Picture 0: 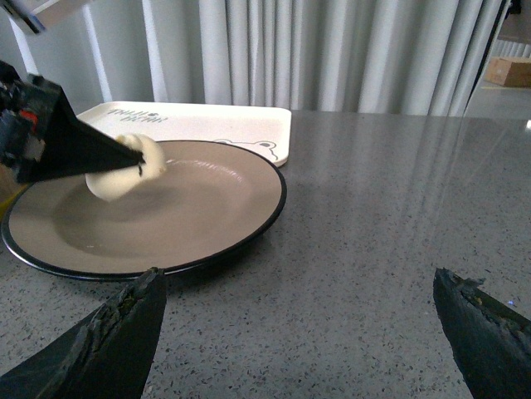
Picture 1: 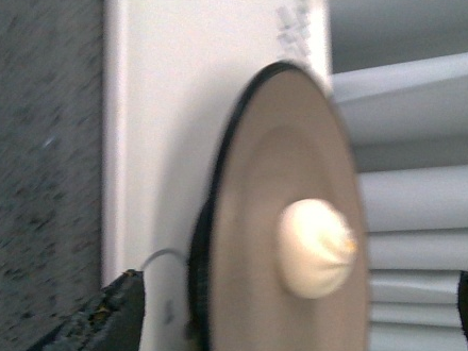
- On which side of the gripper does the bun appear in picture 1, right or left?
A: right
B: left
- A: right
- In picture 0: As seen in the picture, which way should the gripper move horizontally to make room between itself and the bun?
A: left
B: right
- B: right
